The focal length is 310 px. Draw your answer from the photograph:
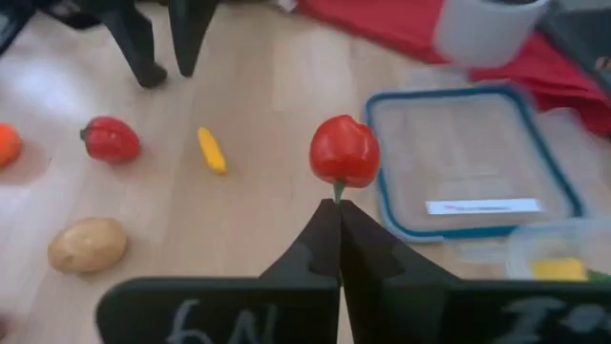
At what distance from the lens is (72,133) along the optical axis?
1.124ft

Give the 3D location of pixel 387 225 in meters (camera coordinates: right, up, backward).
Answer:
(0.070, -0.046, -0.261)

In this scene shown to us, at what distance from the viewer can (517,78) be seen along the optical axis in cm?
33.9

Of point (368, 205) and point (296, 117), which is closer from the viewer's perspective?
point (368, 205)

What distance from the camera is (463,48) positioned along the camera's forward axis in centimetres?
35.5

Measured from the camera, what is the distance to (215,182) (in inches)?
11.77

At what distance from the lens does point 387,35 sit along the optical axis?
1.312ft

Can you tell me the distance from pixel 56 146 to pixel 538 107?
20.25 inches

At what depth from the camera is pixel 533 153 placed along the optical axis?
297mm

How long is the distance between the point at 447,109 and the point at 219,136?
246 millimetres

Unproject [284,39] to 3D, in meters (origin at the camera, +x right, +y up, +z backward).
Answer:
(-0.028, 0.178, -0.420)

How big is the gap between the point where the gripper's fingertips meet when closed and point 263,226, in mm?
172

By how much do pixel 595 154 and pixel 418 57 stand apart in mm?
205

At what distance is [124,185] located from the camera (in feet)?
0.989

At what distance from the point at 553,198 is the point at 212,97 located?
0.358 meters

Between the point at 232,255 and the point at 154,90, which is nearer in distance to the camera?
the point at 232,255

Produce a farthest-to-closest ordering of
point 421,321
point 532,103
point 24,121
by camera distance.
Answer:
point 24,121 > point 532,103 > point 421,321

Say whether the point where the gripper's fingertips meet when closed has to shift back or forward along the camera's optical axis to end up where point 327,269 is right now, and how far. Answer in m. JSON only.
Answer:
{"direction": "back", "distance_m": 0.047}

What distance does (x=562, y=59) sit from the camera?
1.142 feet

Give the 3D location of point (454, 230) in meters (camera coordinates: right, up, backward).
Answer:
(0.124, -0.050, -0.254)

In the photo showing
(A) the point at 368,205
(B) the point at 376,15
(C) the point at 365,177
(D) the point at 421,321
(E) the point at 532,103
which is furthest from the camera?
(B) the point at 376,15

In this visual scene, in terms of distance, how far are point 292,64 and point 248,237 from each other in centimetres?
23.0

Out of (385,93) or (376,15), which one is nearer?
(385,93)

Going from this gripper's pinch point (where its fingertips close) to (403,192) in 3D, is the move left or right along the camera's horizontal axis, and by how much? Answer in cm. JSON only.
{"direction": "right", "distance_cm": 7.8}

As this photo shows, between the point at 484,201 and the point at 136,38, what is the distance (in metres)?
0.319

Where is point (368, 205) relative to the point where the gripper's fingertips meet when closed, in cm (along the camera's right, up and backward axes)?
(4.7, -1.3, -16.9)

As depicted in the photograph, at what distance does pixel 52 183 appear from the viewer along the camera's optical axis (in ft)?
1.002
